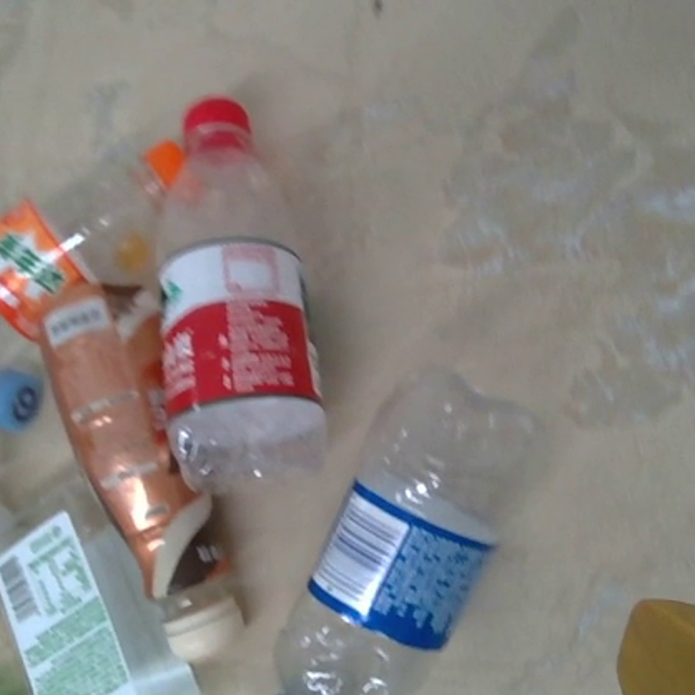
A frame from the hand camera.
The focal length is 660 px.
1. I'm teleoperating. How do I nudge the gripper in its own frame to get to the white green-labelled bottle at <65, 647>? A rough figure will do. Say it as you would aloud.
left ten centimetres, then down fifteen centimetres, then forward thirteen centimetres
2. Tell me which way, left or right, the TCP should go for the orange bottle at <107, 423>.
left
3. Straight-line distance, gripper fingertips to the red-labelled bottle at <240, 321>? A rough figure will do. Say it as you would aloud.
sixteen centimetres
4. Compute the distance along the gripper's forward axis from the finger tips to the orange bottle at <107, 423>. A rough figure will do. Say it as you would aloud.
seventeen centimetres
